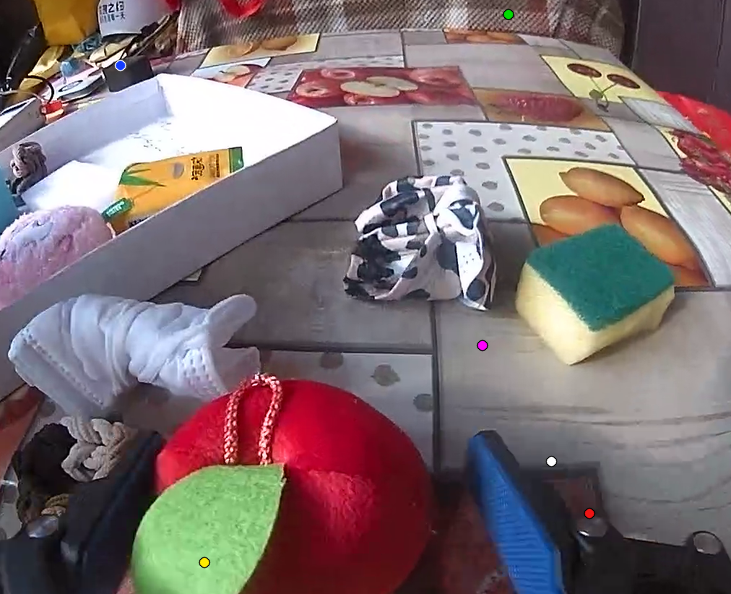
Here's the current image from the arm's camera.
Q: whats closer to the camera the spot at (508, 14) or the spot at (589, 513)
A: the spot at (589, 513)
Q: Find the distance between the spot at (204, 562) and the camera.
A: About 6 cm from the camera.
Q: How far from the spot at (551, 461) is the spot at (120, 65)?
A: Just about 62 cm.
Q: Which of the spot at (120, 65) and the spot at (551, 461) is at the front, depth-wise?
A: That would be the spot at (551, 461).
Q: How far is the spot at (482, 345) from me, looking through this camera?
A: The camera is 16 cm from the spot at (482, 345).
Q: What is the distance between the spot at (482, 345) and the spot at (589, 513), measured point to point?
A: They're about 7 cm apart.
